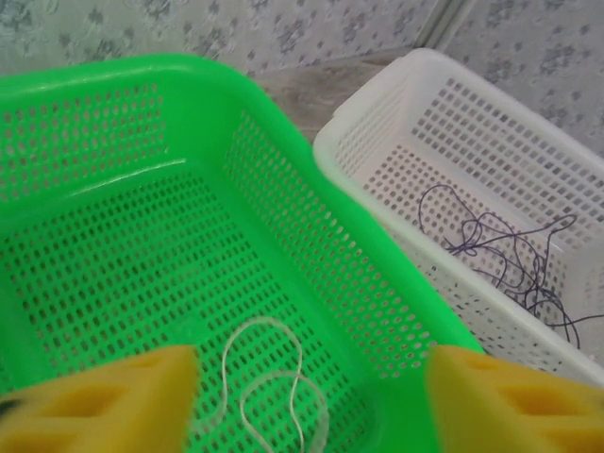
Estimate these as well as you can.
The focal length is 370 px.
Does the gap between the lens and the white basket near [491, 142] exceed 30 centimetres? Yes.
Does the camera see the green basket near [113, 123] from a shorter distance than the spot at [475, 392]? No.
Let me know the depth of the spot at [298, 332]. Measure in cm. 30.4 centimetres.
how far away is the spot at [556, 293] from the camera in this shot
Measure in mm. 412 millimetres.
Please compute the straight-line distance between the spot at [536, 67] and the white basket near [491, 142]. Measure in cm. 23.8 centimetres.
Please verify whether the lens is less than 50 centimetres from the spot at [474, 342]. Yes.
